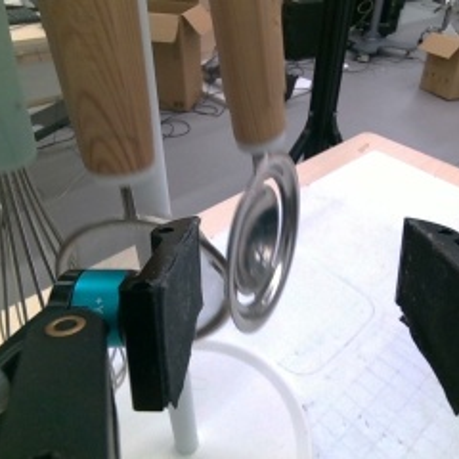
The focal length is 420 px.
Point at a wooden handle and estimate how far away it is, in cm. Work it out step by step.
Location: (92, 27)
Edges: (62, 90), (145, 79)
Size in the image = sqrt((145 - 62)^2 + (90 - 79)^2) = 84 px
Actual size ≈ 2.2 cm
Distance = focal length * actual size / size in the image = 420 * 2.2 / 84 = 11.0 cm
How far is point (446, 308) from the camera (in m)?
0.084
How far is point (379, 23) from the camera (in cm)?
362.0
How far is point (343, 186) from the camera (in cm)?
68.7
